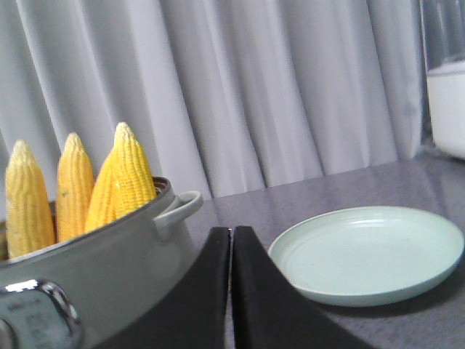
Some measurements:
* **L/R of the pot w.r.t. gripper:** left
* **the corn @ 75,166 side relative to gripper (left/right):** left
* **fingertip advance needed to reach the corn @ 75,166 (cm):** 33.3
* **alignment offset from the gripper's centerline to the cream plate (cm; use signs: + is right and up):** (15.4, -16.7)
* **approach-axis distance from the gripper tips to the cream plate (cm):** 23.1
* **depth reading for the pot (cm):** 28.9
